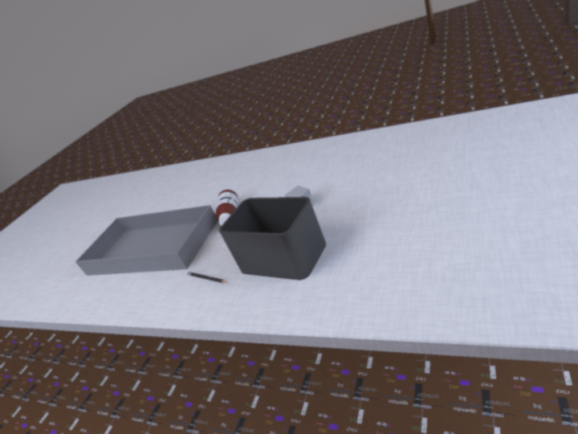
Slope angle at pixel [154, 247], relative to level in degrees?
0
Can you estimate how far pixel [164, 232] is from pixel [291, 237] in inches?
19
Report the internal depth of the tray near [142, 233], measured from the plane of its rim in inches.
2
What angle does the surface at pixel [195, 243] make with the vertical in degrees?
0
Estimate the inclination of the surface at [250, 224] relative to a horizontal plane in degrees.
90
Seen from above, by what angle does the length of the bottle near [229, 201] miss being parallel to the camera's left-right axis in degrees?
86
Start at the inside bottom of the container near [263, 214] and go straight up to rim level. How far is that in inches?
4
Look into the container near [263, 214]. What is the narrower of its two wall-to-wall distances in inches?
4
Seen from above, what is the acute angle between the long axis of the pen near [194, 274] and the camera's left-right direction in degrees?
32
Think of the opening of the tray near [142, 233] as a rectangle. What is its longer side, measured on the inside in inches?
12
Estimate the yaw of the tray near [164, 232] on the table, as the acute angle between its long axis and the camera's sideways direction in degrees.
16
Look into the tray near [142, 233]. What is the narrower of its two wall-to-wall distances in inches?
7
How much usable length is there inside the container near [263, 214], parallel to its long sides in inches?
6
